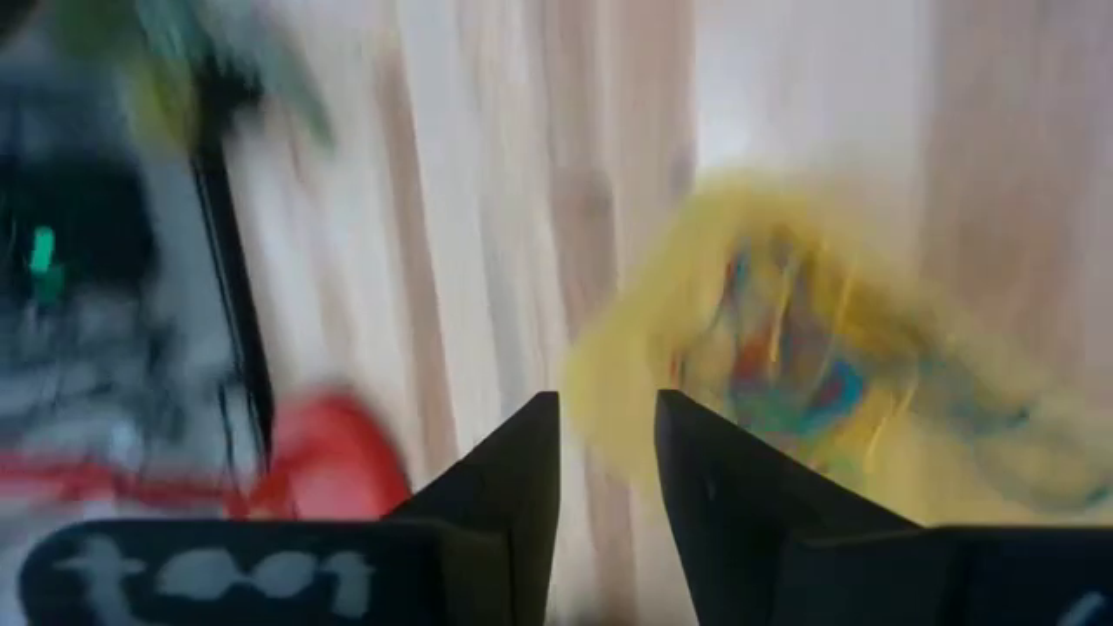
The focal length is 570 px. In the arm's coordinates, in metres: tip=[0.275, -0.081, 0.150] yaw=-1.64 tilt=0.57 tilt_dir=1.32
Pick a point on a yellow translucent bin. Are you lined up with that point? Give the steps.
Yellow translucent bin: pixel (762, 320)
Where the gripper would land: (786, 281)
Offset right in the picture ≈ -0.009 m
Offset up in the picture ≈ -0.020 m
Picture right, in the arm's axes = (cos(yaw), sin(yaw)) = (cos(-1.64), sin(-1.64)) = (-0.069, -0.998)
Picture up, in the arm's axes = (-sin(yaw), cos(yaw)) = (0.998, -0.069)
Move = offset right × picture right + offset up × picture up = -0.009 × (-0.069, -0.998) + (-0.020) × (0.998, -0.069) = (-0.019, 0.010) m
Target = tip + move = (0.275, -0.081) + (-0.019, 0.010) = (0.256, -0.071) m
Distance to move = √((-0.019)² + 0.010²) = 0.021 m
Lined up (within 0.02 m)? 0.021 ≥ 0.02, so no
